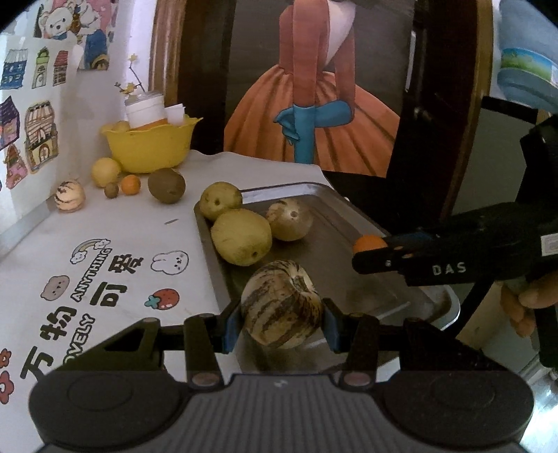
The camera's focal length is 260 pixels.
Of the striped cream-and-brown melon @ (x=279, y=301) or the orange @ (x=367, y=243), which would a right-moving sweep hit last?
[A] the orange
[B] the striped cream-and-brown melon
Answer: A
Tapping the yellow bowl @ (x=159, y=147) on its right edge sends it which way, away from the centre or toward the centre of the image?
[A] toward the centre
[B] away from the centre
Answer: B
For someone standing opposite the camera and facing it, is the striped cream-and-brown melon to their left or right of the orange @ (x=367, y=243)?
[A] left
[B] right
Answer: B
If the yellow bowl @ (x=159, y=147) were shoved to the left across the picture, would it head toward the edge or the middle?
[A] the middle
[B] the edge
Answer: B
